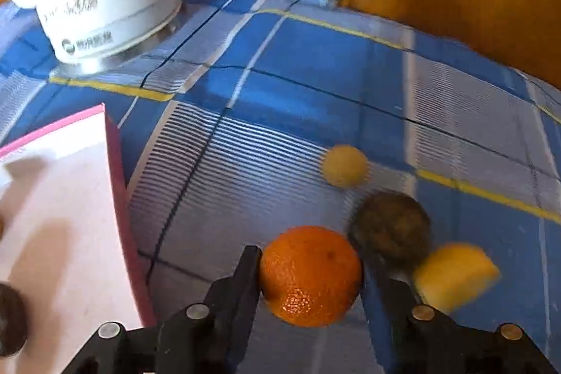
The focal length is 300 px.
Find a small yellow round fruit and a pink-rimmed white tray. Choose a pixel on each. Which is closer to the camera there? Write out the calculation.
Small yellow round fruit: pixel (344, 166), depth ≈ 17.3 cm
Pink-rimmed white tray: pixel (64, 201), depth ≈ 14.6 cm
Compare the depths: 14.6 < 17.3
Answer: pink-rimmed white tray
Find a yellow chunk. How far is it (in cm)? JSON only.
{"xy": [453, 280], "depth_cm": 14.2}
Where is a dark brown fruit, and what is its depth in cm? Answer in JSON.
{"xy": [389, 230], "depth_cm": 15.0}
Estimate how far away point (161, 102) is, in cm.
19.6
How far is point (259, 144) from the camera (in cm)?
19.1
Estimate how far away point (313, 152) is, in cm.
19.6
